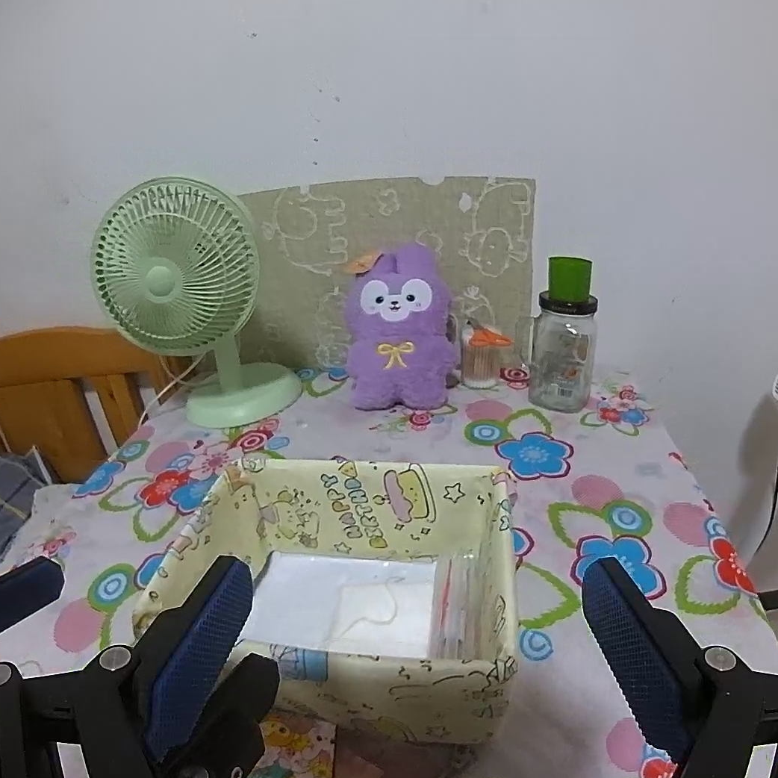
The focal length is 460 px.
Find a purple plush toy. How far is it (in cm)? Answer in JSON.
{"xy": [396, 311], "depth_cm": 55.7}
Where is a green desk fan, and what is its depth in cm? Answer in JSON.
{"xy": [172, 251], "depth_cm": 40.9}
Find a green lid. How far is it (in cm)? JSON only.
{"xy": [567, 271], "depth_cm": 48.1}
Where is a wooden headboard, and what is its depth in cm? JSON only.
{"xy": [31, 413], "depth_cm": 78.4}
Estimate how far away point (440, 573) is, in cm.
31.8
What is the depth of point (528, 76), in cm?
46.2
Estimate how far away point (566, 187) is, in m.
0.543
